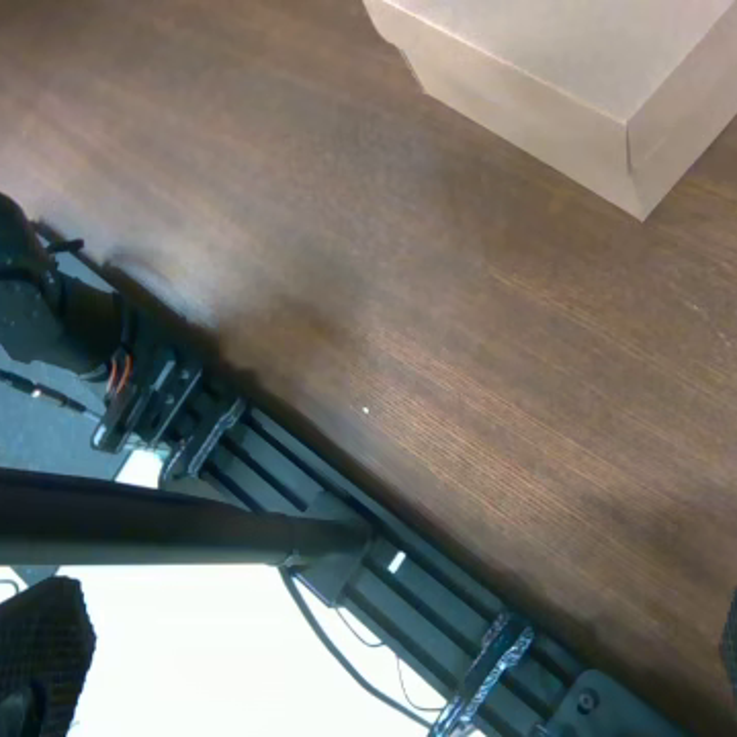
[request] Where is the box @ (x=609, y=82) vertically relative to where my hand is pointing, in the wrist camera image?
1. up by 6.4 centimetres
2. down by 6.4 centimetres
[reply] 1.
[request] Project the fingertip-to-box @ (x=609, y=82) vector onto the approach axis: how long is it?
1. 44.5 centimetres
2. 26.2 centimetres
[reply] 2.
[request] left or right for the box @ (x=609, y=82)
1. right
2. left
[reply] 1.
